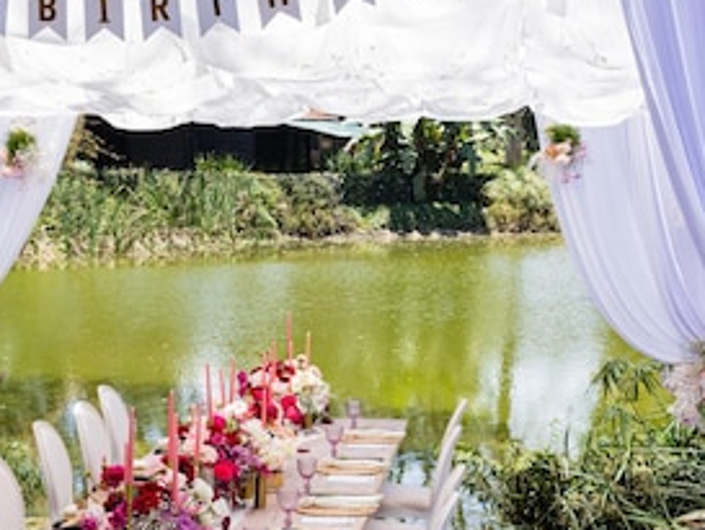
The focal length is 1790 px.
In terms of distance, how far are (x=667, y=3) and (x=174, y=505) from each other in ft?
6.31

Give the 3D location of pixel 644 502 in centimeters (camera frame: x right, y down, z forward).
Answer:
(158, 129, 979)

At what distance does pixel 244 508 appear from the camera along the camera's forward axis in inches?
266

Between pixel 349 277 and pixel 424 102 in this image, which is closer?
pixel 424 102

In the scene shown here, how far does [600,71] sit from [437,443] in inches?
228

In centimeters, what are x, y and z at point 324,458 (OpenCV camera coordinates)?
(-13, 86, 794)

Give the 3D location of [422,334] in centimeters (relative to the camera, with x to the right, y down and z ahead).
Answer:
(54, 55, 1402)

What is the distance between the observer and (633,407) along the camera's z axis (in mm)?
11360

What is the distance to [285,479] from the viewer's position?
7.42 metres

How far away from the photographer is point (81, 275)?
14932 mm

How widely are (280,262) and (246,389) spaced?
23.8 ft

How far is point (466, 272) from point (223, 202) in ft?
7.24

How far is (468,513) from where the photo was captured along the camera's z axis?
33.5 ft

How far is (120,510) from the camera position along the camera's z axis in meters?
5.02

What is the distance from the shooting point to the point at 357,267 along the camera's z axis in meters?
15.5

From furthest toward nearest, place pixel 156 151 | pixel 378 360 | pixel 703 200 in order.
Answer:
pixel 156 151 → pixel 378 360 → pixel 703 200

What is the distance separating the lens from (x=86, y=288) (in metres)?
14.7

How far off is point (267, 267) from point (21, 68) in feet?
27.1

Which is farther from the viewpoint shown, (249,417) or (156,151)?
(156,151)

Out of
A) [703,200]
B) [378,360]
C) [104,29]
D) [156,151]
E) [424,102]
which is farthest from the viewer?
[156,151]

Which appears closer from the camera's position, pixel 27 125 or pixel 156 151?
pixel 27 125

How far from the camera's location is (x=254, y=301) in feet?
47.5

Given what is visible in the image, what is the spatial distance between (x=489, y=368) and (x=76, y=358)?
3.16 m
